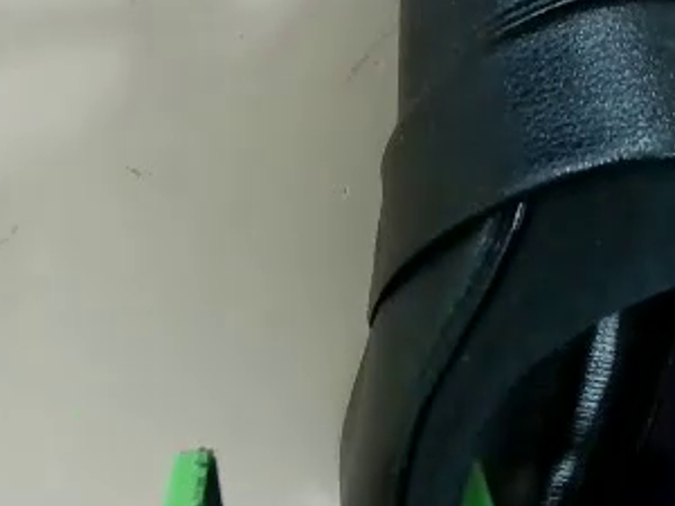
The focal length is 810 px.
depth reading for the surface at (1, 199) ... 6.8 inches
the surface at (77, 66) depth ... 6.4 inches
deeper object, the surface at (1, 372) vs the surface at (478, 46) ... the surface at (1, 372)
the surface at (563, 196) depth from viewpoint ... 3.6 inches
